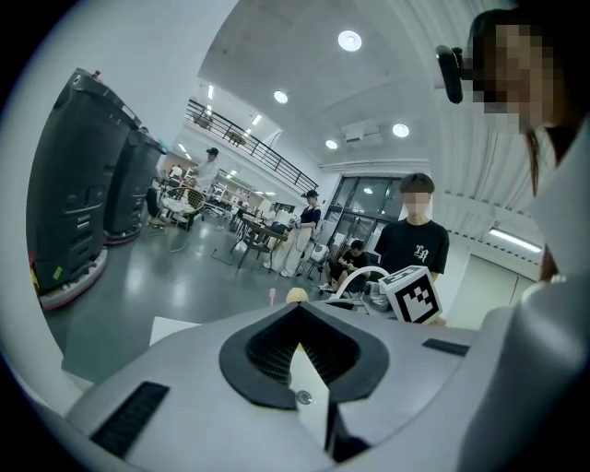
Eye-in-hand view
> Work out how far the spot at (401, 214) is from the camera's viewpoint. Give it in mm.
3941 millimeters
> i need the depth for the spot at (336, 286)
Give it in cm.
215 centimeters
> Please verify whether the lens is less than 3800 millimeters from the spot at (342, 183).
no
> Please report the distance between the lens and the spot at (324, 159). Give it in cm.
677 centimeters
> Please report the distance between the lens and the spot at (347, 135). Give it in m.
4.47 meters
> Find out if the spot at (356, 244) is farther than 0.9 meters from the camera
yes
